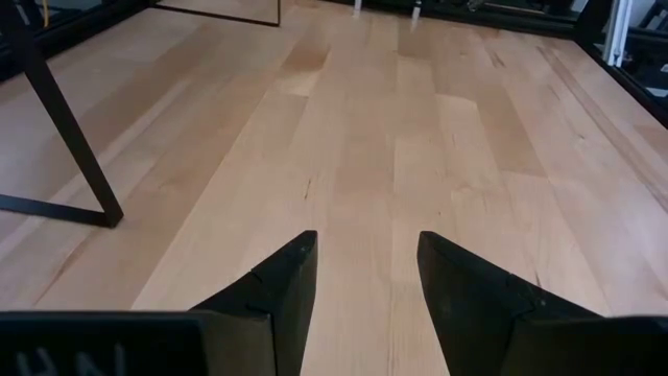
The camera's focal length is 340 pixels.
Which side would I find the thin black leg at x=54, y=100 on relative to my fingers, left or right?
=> In the photo, the thin black leg at x=54, y=100 is found to the left of the gripper.
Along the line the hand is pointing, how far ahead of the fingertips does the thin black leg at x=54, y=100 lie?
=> Ignoring sideways offset, the thin black leg at x=54, y=100 is ahead of the fingertips along the gripper's pointing direction by 2.5 inches.
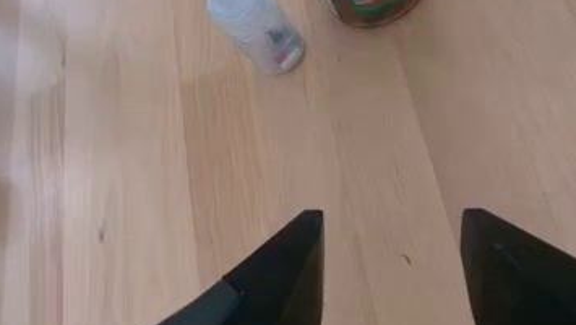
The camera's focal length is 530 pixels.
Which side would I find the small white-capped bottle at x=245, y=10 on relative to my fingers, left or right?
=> In the photo, the small white-capped bottle at x=245, y=10 is found to the left of the gripper.
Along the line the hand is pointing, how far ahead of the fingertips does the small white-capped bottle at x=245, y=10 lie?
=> Ignoring sideways offset, the small white-capped bottle at x=245, y=10 is ahead of the fingertips along the gripper's pointing direction by 7.1 inches.
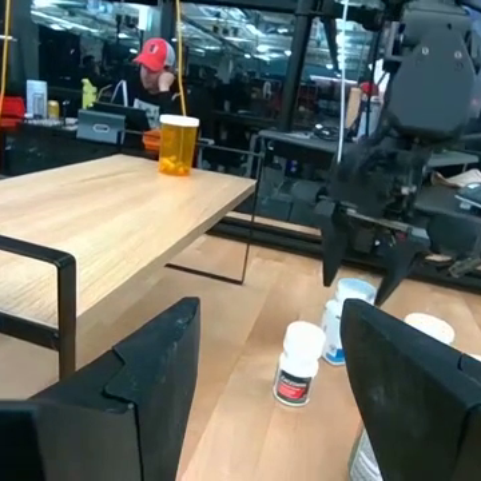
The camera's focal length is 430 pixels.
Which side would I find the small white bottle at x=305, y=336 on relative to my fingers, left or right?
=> In the photo, the small white bottle at x=305, y=336 is found to the right of the gripper.
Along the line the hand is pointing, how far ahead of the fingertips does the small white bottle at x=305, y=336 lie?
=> Ignoring sideways offset, the small white bottle at x=305, y=336 is ahead of the fingertips along the gripper's pointing direction by 8.7 inches.
